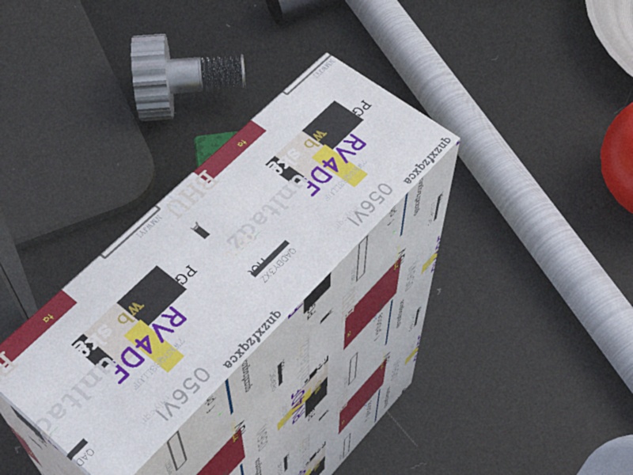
distance from pixel (x=73, y=43) to the bolt at (x=174, y=76) (centimetres)? Answer: approx. 8.2 centimetres
need distance pixel (x=212, y=467) to pixel (x=422, y=210)
(Unit: centimetres) Answer: approx. 11.2 centimetres
Depth to the bolt at (x=174, y=76), please. (Unit: centimetres) Answer: approx. 57.9 centimetres
